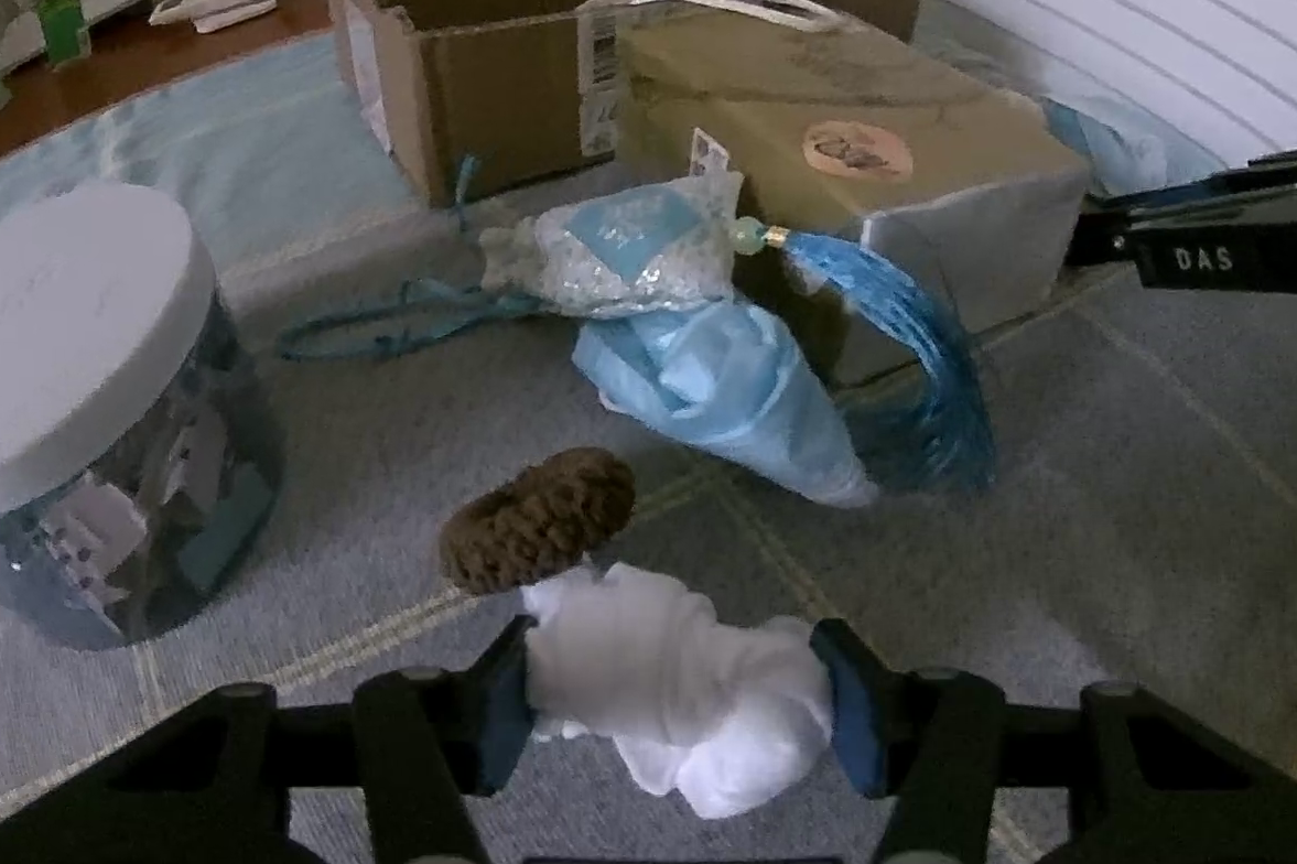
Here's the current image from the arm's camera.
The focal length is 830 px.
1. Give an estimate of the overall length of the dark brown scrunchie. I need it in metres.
0.040
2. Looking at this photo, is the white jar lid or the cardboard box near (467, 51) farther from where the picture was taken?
cardboard box
